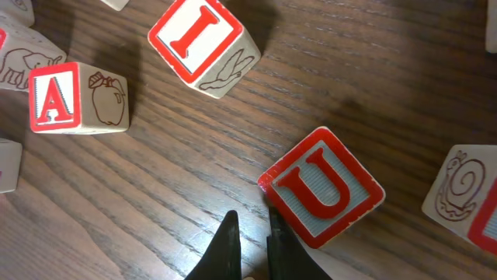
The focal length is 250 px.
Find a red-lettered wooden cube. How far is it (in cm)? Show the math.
Pixel: (199, 37)
Endpoints: (176, 71), (232, 15)
Apparent size = sqrt((232 - 176)^2 + (71 - 15)^2) = 79 px
True size: about 2.9 cm
Depth = focal length * true size / apparent size = 250 * 2.9 / 79 = 9.2 cm
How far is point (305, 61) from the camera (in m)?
0.11
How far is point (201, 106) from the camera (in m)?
0.12
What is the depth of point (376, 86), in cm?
10.5
